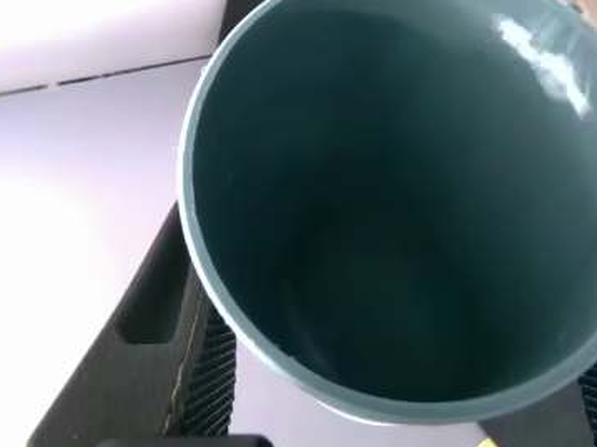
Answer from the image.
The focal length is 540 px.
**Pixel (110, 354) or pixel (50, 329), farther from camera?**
Pixel (50, 329)

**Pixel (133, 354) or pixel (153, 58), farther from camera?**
Pixel (153, 58)

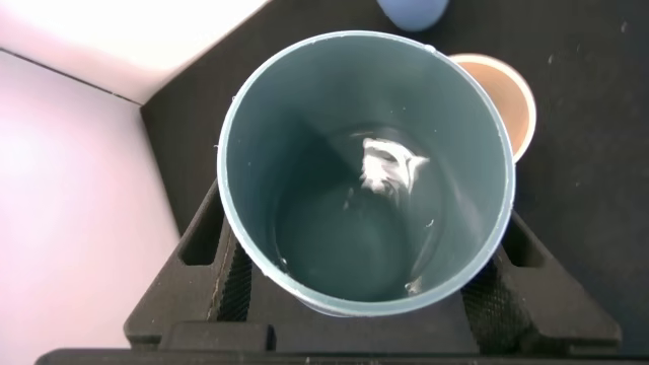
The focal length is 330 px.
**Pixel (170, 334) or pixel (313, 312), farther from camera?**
Pixel (313, 312)

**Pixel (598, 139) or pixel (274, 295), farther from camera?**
Pixel (274, 295)

